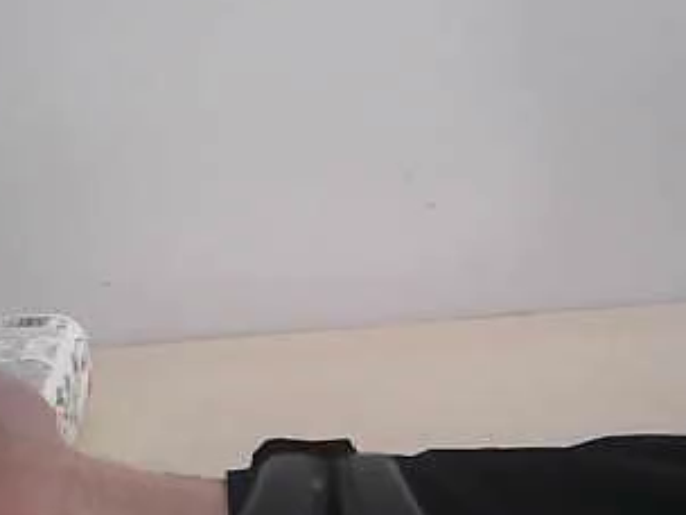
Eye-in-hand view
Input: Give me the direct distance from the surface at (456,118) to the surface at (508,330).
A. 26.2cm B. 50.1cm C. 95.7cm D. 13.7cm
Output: D.
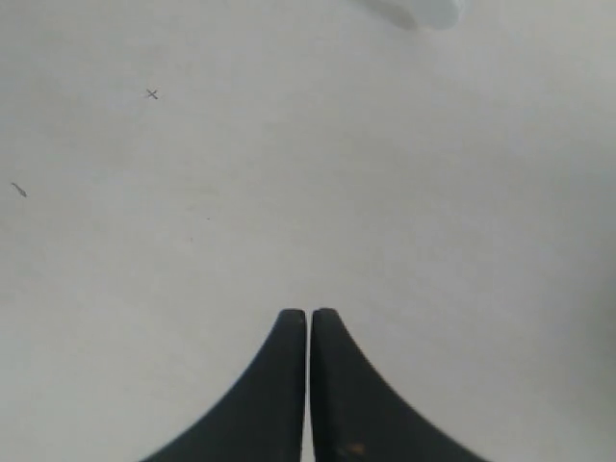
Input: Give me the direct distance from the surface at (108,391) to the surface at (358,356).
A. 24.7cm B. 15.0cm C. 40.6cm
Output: A.
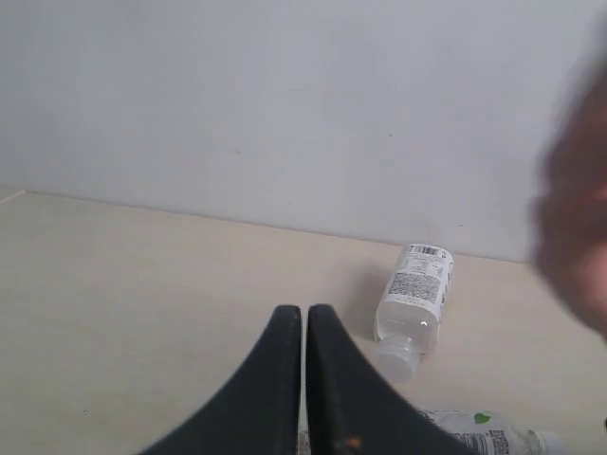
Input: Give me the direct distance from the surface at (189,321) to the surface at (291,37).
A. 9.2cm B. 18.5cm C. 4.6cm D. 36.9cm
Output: D.
